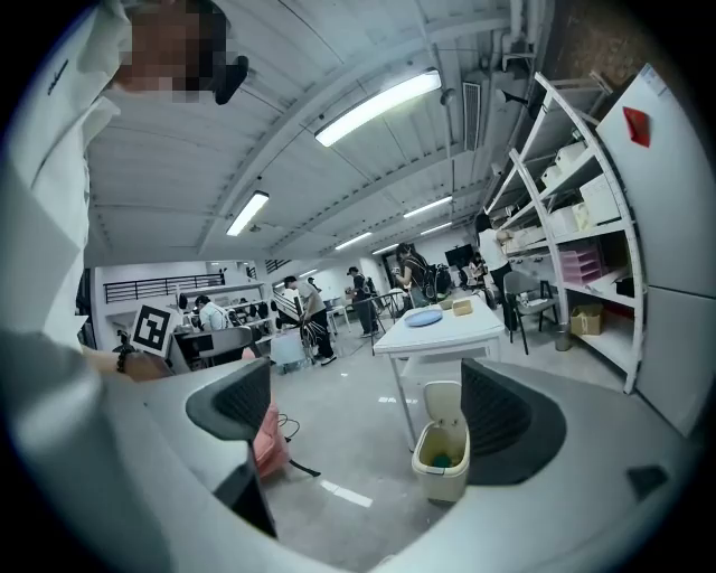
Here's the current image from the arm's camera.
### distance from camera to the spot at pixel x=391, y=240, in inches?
Approximately 199.9 in

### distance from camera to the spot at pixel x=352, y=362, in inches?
Approximately 104.2 in

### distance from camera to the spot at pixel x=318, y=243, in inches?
Approximately 193.5 in

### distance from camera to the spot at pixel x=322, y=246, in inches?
Approximately 197.0 in

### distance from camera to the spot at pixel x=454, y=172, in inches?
Approximately 121.4 in

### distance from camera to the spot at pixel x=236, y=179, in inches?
Approximately 66.1 in

